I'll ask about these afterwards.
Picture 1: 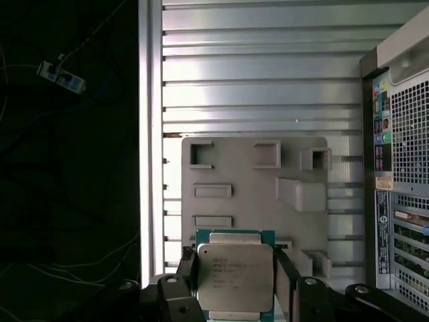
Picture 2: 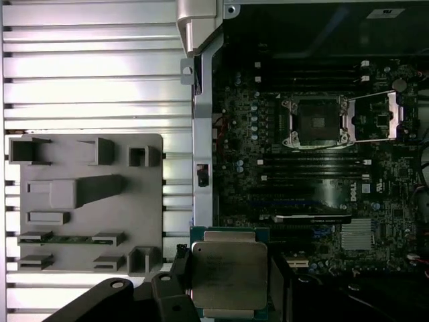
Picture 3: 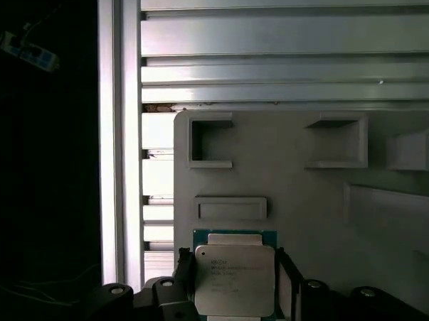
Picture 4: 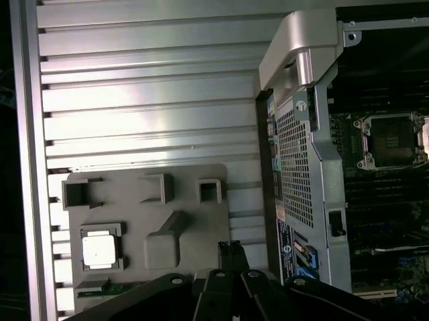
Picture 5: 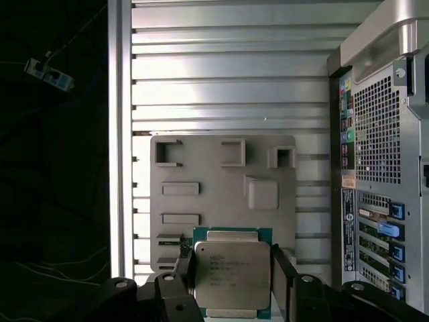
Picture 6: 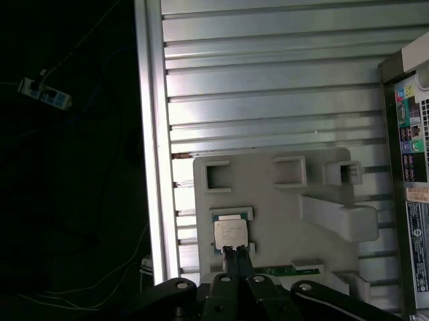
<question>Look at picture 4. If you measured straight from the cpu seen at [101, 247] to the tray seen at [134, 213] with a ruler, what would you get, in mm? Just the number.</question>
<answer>61</answer>
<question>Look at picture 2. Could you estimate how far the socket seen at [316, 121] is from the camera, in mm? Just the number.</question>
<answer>375</answer>
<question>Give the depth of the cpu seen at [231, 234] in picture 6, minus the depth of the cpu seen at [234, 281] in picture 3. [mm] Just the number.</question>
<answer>201</answer>
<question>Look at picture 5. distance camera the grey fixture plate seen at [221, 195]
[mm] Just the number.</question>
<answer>398</answer>
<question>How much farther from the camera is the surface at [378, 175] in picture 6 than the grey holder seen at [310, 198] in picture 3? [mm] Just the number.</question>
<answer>137</answer>
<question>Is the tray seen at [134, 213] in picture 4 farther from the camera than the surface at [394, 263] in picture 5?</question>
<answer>yes</answer>
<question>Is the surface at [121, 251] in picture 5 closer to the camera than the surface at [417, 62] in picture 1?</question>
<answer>no</answer>
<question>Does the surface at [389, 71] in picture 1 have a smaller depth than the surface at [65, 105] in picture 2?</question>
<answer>yes</answer>
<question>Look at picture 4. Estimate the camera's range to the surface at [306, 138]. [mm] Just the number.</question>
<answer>228</answer>
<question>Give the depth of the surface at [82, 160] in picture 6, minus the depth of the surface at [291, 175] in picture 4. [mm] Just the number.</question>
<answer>914</answer>
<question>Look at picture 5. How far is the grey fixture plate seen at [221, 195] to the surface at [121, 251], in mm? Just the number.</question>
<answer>180</answer>
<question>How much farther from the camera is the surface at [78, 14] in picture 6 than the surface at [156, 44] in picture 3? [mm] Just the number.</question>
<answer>962</answer>
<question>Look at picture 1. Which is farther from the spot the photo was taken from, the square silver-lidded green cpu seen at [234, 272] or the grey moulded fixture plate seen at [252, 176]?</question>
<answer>grey moulded fixture plate</answer>
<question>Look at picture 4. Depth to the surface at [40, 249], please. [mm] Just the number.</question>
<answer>368</answer>
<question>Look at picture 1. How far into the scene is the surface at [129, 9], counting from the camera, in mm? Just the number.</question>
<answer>1235</answer>
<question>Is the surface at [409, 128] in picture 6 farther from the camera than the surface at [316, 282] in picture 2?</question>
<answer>yes</answer>
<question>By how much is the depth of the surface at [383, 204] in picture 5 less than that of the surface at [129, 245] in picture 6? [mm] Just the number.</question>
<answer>899</answer>
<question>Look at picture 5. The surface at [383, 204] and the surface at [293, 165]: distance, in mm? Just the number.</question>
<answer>113</answer>
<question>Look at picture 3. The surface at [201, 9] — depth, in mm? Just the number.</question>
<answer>242</answer>
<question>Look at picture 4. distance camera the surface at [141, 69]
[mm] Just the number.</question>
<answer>371</answer>
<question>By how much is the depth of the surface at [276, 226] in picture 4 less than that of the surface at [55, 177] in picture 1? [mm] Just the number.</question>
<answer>892</answer>
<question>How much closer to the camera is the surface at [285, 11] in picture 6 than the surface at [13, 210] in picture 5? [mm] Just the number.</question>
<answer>881</answer>
